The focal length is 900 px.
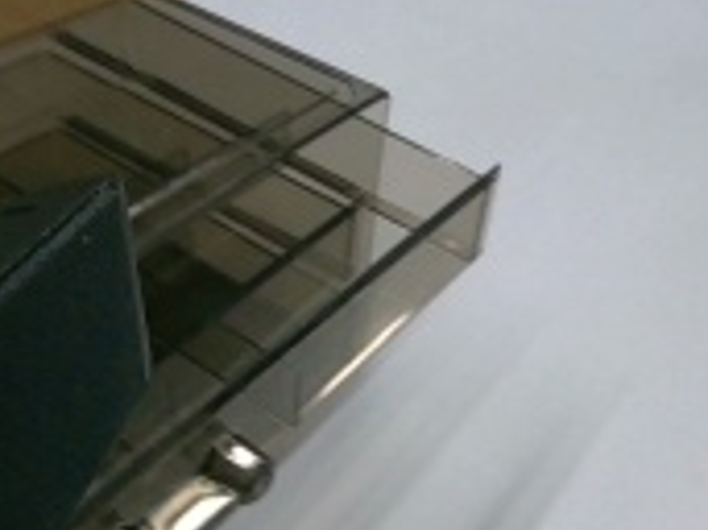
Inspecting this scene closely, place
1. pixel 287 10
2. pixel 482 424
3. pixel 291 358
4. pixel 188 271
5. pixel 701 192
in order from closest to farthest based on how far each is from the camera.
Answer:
pixel 291 358, pixel 188 271, pixel 482 424, pixel 701 192, pixel 287 10

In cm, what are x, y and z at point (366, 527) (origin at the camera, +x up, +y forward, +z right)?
(-7.6, 26.4, 0.4)

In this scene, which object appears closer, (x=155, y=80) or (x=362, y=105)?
(x=362, y=105)

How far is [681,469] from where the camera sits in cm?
28.6

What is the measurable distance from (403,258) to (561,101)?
0.288 m

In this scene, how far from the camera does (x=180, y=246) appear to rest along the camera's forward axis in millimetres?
207

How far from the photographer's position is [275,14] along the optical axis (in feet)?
1.638

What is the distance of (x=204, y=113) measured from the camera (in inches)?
11.05

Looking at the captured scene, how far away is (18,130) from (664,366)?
0.239 m

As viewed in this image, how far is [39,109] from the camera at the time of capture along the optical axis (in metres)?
0.317

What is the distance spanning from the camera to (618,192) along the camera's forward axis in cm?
40.3

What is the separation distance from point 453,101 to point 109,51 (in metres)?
0.200

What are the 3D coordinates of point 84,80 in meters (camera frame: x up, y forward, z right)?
(0.061, 0.310, -0.087)

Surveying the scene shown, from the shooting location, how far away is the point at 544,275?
355 millimetres

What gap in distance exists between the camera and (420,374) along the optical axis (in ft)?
1.018

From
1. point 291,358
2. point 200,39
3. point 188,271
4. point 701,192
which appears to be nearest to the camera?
point 291,358

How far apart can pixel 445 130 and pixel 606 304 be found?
128 mm

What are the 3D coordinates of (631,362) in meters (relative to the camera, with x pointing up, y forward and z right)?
(-0.036, 0.321, 0.102)

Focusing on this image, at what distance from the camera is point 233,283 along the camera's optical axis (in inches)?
8.89

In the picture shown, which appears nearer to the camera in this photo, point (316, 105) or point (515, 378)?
point (316, 105)

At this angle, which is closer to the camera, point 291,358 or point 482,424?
point 291,358

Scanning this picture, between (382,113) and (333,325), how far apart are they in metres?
0.081

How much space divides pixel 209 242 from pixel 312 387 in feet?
0.144
